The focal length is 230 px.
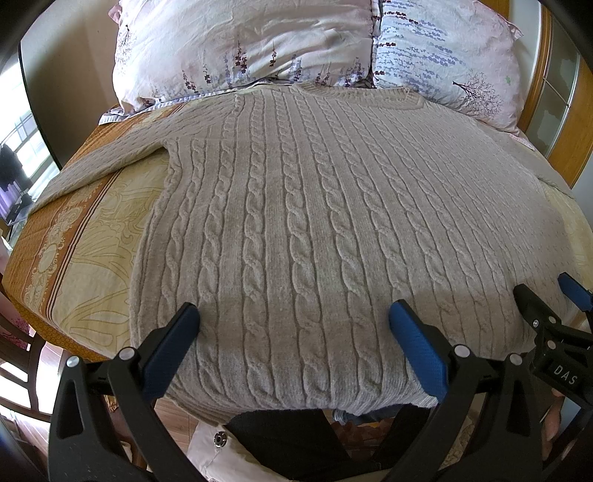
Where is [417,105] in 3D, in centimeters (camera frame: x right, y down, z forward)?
(20.4, -22.8, 28.9)

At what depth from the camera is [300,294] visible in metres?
0.11

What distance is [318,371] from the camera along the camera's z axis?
90 mm

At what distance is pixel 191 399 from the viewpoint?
0.287 feet

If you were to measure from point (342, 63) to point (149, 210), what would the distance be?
371 mm

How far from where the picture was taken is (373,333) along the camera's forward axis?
3.89 inches

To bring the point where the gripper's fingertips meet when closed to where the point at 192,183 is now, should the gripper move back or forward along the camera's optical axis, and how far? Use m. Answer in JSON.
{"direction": "forward", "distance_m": 0.030}

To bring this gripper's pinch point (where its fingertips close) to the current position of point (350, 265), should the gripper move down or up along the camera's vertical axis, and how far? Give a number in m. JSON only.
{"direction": "up", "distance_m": 0.022}

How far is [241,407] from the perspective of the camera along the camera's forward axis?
90mm

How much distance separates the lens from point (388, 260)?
12.1 cm

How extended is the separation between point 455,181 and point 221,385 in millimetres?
238

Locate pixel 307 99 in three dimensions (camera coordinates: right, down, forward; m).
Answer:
(0.017, -0.202, 0.277)

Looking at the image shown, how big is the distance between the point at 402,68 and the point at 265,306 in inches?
16.94

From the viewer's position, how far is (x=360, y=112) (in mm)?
252

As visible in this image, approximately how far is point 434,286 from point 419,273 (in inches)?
0.49

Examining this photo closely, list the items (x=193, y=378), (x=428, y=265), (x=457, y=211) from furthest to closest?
(x=457, y=211) → (x=428, y=265) → (x=193, y=378)

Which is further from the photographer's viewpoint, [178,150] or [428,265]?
[178,150]

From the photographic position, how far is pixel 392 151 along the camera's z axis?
0.633 ft

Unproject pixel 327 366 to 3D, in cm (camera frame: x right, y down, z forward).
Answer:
(1.4, 5.6, 9.1)

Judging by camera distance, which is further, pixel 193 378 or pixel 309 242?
pixel 309 242

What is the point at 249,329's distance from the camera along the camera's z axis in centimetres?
10.1

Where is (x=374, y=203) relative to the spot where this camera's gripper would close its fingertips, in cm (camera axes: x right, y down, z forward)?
(5.4, -6.1, 1.6)

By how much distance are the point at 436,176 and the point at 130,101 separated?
53.8 centimetres

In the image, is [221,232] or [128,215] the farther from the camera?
[128,215]

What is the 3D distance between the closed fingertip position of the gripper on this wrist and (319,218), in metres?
0.05

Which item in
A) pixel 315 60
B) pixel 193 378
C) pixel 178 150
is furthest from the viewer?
pixel 315 60

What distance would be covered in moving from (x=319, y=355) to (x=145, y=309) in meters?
0.09
